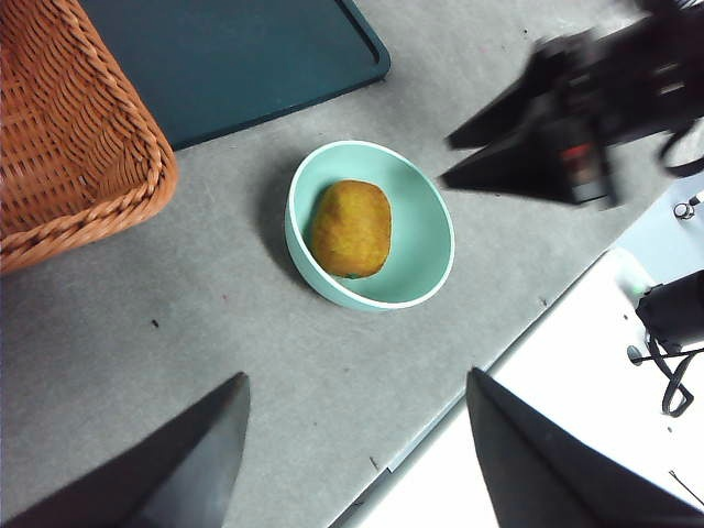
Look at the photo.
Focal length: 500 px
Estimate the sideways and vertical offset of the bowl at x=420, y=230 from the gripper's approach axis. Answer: right by 1.7 inches, down by 1.4 inches
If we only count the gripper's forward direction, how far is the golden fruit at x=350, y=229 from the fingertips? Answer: 8.2 inches
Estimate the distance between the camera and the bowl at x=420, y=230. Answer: 14.7 inches
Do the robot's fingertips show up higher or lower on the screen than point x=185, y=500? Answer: higher
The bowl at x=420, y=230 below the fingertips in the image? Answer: no
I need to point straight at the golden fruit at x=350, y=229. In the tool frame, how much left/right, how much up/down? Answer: left by 0.3 inches, down by 0.9 inches
